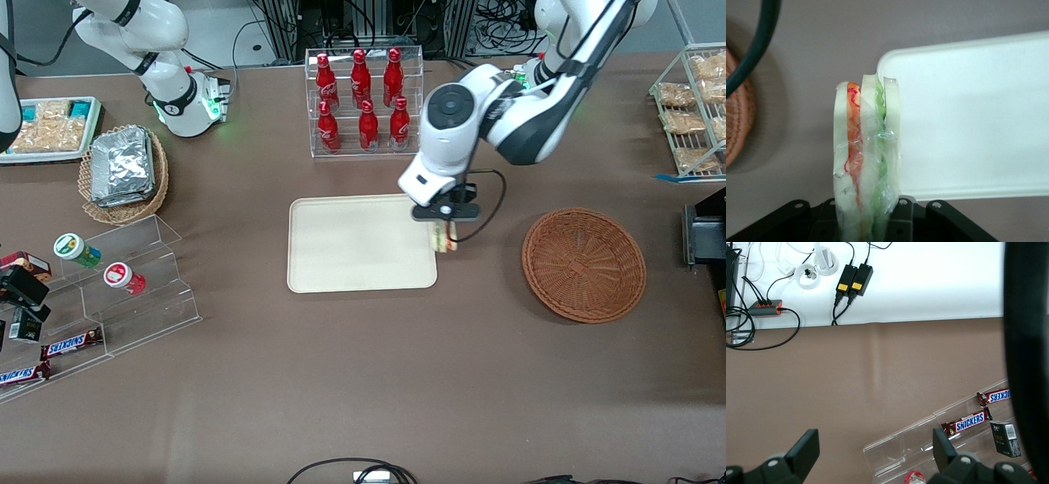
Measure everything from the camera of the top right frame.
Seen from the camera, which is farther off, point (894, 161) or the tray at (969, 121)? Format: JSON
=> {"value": "tray at (969, 121)"}
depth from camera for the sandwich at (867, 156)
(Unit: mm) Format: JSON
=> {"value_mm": 118}
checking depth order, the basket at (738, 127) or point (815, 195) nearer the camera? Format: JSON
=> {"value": "basket at (738, 127)"}
